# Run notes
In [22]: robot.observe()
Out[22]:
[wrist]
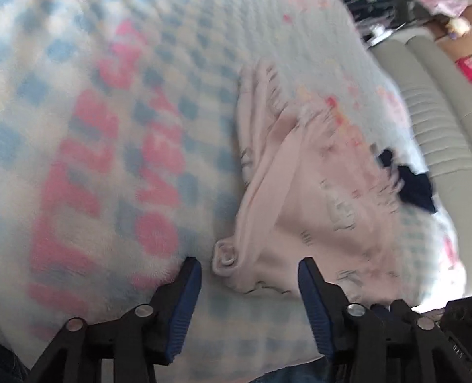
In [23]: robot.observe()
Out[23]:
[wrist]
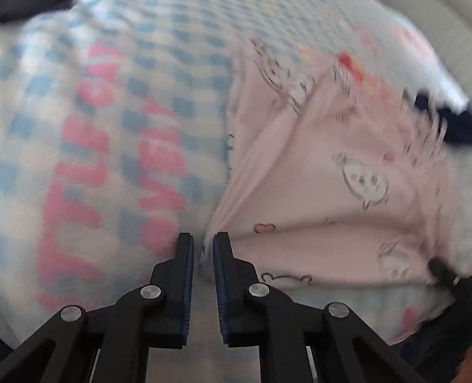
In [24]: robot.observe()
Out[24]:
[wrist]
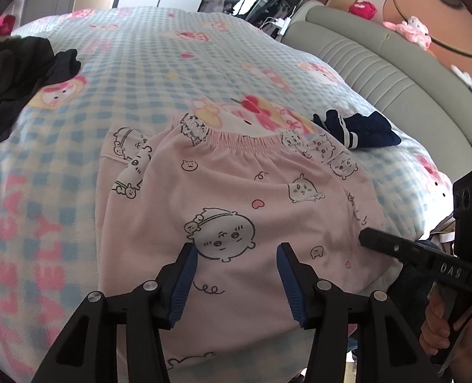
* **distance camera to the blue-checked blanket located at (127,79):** 23.5cm
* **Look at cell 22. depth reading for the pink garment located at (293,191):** 14.9cm
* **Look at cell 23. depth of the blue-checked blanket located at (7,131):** 8.2cm
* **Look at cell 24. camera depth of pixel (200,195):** 12.9cm
